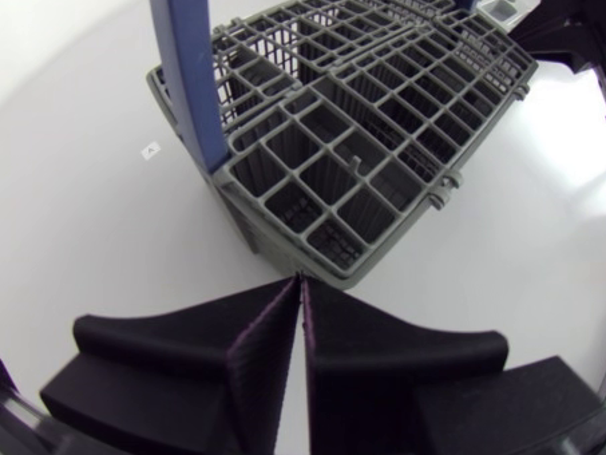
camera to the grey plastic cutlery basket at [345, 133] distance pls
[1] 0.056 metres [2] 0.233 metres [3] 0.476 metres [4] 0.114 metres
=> [4] 0.114 metres
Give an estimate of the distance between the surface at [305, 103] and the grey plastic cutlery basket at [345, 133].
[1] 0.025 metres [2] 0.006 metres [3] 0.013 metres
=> [1] 0.025 metres
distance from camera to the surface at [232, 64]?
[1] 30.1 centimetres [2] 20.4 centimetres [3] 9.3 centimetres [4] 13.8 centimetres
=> [4] 13.8 centimetres
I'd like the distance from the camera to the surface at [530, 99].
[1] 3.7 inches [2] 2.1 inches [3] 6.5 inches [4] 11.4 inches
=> [4] 11.4 inches
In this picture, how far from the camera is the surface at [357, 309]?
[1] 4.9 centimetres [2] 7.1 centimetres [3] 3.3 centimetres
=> [2] 7.1 centimetres
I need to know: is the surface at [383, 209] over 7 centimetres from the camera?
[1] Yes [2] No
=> [1] Yes
